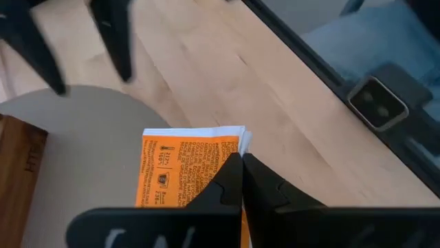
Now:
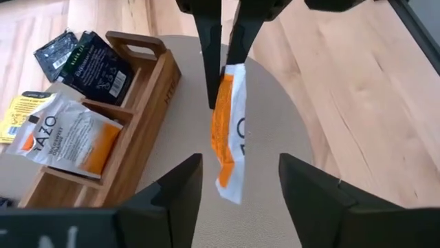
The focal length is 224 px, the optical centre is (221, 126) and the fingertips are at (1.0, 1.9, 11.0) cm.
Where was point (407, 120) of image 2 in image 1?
[277, 106]
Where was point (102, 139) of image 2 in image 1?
out of view
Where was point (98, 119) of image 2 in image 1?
out of view
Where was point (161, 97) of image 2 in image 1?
[17, 168]
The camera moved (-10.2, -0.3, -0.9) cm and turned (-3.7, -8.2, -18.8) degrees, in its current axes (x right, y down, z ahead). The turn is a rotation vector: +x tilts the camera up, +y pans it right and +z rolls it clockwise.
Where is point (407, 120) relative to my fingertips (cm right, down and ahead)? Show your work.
Same point in image 1: (277, 106)
Lens distortion: small
With the camera's turn undone = (277, 106) rotated by (3.7, 8.2, 18.8) degrees = (319, 116)
Shift in x = 319 - 407 = -88 px
Pixels from centre = 319 - 221 = 98 px
Depth = (focal length * move right - pixels from centre * move ahead) / shift = (224 * (-10.2) - 98 * (-0.9)) / (-88) = (-2284.8 - (-88.2)) / (-88) = -2196.6 / (-88) = 25.0 cm
Right of the camera ≈ 21.1 cm
Down from the camera ≈ -0.7 cm
From the fingertips = (right, down, depth) - fingertips = (21.1, -0.7, 25.0) - (1.0, 1.9, 11.0) = (20.1, -2.6, 14.0) cm
If I closed now, would that point be between the fingertips? no
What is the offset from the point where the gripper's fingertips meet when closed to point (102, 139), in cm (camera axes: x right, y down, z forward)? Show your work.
Same point in image 1: out of view, so can't triangulate
Depth ≈ 24.2 cm
Right of the camera ≈ -13.0 cm
Down from the camera ≈ 1.5 cm
From the fingertips = (right, down, depth) - fingertips = (-13.0, 1.5, 24.2) - (1.0, 1.9, 11.0) = (-14.0, -0.4, 13.2) cm
If I closed now, would that point be between the fingertips? no
